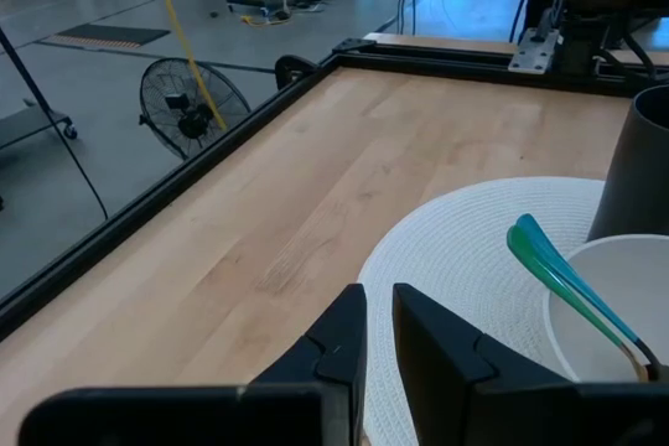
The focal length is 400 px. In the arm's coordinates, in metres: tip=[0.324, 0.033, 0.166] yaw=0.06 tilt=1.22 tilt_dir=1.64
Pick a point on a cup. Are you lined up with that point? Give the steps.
Cup: at (665, 193)
Spot straight below the gripper: below the image
Offset right in the image ≈ 0.192 m
Offset up in the image ≈ 0.134 m
Image right, in the arm's axes = (cos(yaw), sin(yaw)) = (cos(0.06), sin(0.06)) = (0.998, 0.060)
Image up, in the arm's axes = (-sin(yaw), cos(yaw)) = (-0.060, 0.998)
Move = offset right · image right + offset up · image up = 0.192 · (0.998, 0.060) + 0.134 · (-0.060, 0.998) = (0.184, 0.145) m
Target = tip + move = (0.324, 0.033) + (0.184, 0.145) = (0.508, 0.178) m
Length of the move = √(0.184² + 0.145²) = 0.234 m
Lined up (within 0.02 m)? 0.234 ≥ 0.02, so no
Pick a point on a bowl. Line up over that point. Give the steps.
Bowl: at (658, 276)
Spot straight below the gripper: below the image
Offset right in the image ≈ 0.186 m
Offset up in the image ≈ 0.100 m
Image right, in the arm's axes = (cos(yaw), sin(yaw)) = (cos(0.06), sin(0.06)) = (0.998, 0.060)
Image up, in the arm's axes = (-sin(yaw), cos(yaw)) = (-0.060, 0.998)
Move = offset right · image right + offset up · image up = 0.186 · (0.998, 0.060) + 0.100 · (-0.060, 0.998) = (0.180, 0.111) m
Target = tip + move = (0.324, 0.033) + (0.180, 0.111) = (0.504, 0.144) m
Length of the move = √(0.180² + 0.111²) = 0.211 m
Lined up to begin with (within 0.02 m)? 0.211 ≥ 0.02, so no
